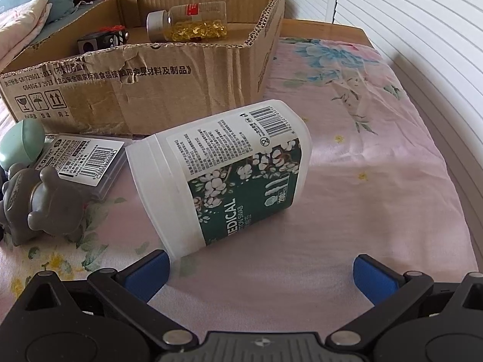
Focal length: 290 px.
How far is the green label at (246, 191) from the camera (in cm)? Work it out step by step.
Physical size: about 5.4 cm
Endpoints: (197, 212), (298, 171)
Size in pixels = sqrt((298 - 197)^2 + (212 - 171)^2) = 109 px
Depth = focal length * physical size / size in pixels = 290 * 5.4 / 109 = 14.4 cm
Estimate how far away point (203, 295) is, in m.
0.14
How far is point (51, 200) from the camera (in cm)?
13.1
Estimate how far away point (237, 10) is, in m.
0.33
